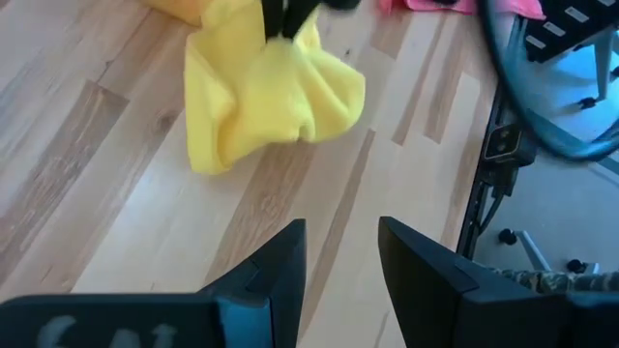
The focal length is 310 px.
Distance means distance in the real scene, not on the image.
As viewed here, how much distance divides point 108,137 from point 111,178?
3.7 cm

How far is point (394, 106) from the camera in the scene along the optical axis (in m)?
0.36

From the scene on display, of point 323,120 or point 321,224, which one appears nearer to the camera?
point 323,120

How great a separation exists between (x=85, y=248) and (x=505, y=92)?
495 mm

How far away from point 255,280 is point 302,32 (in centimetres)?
20.1

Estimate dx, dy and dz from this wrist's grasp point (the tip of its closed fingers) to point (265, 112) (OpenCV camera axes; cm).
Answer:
(-4.1, -6.2, 9.7)

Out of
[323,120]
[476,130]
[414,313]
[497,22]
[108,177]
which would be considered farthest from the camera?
[497,22]

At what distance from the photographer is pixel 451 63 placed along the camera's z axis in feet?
1.30

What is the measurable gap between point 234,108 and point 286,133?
0.04 meters

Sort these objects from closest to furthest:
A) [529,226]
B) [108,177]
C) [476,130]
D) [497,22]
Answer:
[108,177] → [476,130] → [497,22] → [529,226]

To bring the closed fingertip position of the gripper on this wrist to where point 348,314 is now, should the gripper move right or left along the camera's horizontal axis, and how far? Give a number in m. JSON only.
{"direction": "right", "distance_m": 0.024}

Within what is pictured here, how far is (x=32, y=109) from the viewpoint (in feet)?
0.87

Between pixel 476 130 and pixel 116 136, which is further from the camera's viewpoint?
pixel 476 130

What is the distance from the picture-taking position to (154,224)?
27.1 centimetres

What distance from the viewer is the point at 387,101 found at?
35.9 centimetres

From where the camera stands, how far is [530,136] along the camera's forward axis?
0.33 m

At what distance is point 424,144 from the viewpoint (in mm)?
359

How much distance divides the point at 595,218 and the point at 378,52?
170.6 centimetres

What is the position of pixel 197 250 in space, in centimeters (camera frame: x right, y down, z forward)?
(-10.1, 6.5, 27.5)

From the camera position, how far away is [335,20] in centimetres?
36.4

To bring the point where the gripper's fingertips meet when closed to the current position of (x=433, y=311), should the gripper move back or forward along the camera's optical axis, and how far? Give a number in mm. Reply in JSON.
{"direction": "back", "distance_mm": 41}

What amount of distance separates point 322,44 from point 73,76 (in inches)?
9.68

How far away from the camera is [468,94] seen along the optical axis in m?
0.39

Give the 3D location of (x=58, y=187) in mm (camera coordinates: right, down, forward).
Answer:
(-212, 8, 258)

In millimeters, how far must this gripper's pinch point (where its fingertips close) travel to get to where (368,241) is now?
218

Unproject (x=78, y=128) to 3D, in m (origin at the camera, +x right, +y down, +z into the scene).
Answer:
(-0.205, -0.043, 0.271)

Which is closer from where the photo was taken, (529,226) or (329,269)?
(329,269)
